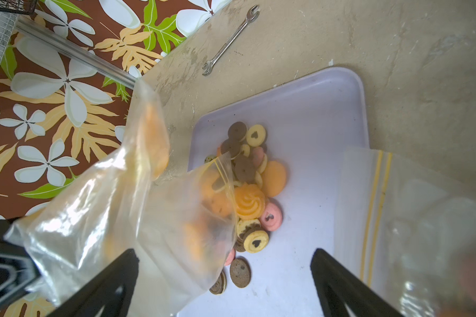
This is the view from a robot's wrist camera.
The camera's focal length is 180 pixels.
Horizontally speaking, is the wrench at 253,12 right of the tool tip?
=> yes
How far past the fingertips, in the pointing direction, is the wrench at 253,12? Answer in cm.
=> Approx. 33.6 centimeters.
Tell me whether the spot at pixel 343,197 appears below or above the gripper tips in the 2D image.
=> The spot at pixel 343,197 appears above the gripper tips in the 2D image.
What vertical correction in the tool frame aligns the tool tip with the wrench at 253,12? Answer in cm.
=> The up/down offset of the wrench at 253,12 from the tool axis, in gripper coordinates, is 16.4 centimeters up.
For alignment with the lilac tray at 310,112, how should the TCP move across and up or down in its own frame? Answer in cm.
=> Go 10.3 centimeters to the right and 3.7 centimeters up.
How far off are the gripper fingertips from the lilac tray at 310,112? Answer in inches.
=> It measures 7.4 inches.
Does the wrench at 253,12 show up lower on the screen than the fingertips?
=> No.
